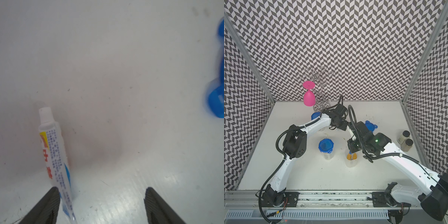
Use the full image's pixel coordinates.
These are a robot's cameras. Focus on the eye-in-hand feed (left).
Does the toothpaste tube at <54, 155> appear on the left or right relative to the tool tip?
Left
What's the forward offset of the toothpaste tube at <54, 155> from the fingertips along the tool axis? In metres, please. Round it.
0.02 metres
